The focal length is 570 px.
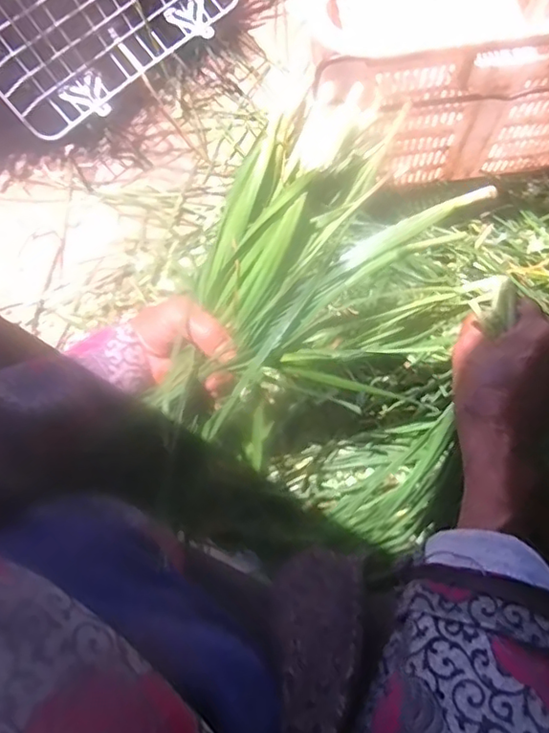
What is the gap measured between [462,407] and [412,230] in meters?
0.131

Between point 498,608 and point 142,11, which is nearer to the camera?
point 498,608

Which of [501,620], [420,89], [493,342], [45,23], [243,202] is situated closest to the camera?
[501,620]

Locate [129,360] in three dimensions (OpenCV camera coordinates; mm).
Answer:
(-113, -8, 462)

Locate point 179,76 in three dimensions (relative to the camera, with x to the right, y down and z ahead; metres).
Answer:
(-0.181, -0.555, 1.039)

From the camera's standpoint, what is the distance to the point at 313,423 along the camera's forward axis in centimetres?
65.1

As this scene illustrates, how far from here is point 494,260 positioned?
811mm

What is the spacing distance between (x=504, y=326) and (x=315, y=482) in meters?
0.301

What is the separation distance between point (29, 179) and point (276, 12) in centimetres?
58.6

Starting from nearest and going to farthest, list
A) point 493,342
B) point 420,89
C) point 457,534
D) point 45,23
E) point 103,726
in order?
point 103,726, point 457,534, point 493,342, point 420,89, point 45,23

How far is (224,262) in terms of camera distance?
0.434 metres

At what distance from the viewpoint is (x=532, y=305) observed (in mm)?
397

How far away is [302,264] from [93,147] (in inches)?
29.83

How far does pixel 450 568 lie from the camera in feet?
1.092

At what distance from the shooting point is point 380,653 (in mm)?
356

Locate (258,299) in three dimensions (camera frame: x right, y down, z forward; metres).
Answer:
(-0.011, -0.052, 0.428)

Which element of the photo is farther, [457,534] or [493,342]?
[493,342]

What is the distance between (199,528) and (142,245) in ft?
1.731

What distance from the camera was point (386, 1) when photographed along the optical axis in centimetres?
103.5

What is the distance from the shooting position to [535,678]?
29.6 centimetres

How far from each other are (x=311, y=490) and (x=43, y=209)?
2.253 ft

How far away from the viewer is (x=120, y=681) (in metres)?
0.243
